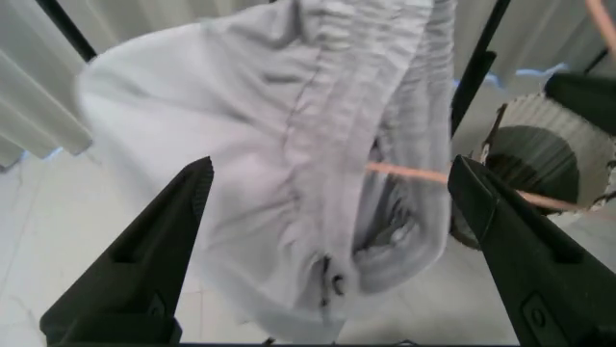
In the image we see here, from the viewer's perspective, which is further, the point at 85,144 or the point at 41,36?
the point at 85,144

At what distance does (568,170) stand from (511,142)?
0.644ft

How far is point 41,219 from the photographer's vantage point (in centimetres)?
140.3

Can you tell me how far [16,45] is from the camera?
1.085m

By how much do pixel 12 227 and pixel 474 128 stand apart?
7.261ft

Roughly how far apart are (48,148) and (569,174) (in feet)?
7.312

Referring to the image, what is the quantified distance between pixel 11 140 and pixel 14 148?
0.100 m

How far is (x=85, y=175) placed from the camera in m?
1.511

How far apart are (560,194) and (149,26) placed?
1.558m

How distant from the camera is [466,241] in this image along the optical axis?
3.723 ft

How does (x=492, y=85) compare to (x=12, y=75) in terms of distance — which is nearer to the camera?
(x=12, y=75)

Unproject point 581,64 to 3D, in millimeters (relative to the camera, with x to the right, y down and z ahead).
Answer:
(1433, -586, 1604)

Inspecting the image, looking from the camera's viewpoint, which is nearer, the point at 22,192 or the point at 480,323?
the point at 480,323

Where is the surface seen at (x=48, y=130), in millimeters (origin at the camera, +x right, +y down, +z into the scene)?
(-1186, -211, 1410)

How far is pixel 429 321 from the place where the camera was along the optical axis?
108.8 cm

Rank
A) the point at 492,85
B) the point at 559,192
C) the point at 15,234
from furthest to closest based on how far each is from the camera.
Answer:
the point at 492,85, the point at 15,234, the point at 559,192

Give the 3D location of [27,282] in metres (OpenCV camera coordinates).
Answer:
(-1.142, 0.434, 1.257)

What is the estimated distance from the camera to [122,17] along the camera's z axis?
41.79 inches

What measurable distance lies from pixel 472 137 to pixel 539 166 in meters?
0.362

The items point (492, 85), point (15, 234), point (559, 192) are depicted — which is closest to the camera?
point (559, 192)

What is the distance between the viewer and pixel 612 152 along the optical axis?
85.3 cm

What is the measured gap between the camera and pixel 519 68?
1591 mm

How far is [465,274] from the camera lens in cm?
116.1
